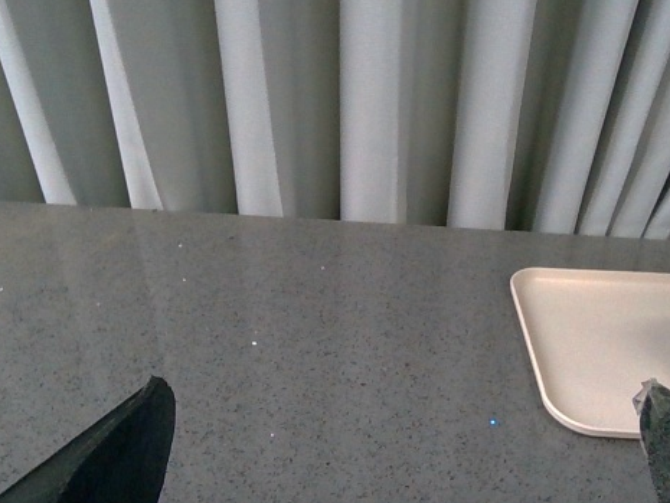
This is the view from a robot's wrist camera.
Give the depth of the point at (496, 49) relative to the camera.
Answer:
0.568 metres, roughly.
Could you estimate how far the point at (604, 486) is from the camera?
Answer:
I'd say 0.358 metres.
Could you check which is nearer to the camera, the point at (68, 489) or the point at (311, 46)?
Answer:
The point at (68, 489) is nearer.
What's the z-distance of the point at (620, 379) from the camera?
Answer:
Close to 0.449 metres.
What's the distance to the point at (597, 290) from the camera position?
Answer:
Somewhere near 0.566 metres.
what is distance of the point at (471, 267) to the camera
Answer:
Depth: 0.609 metres.
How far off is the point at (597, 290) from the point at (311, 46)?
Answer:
Roughly 0.391 metres.
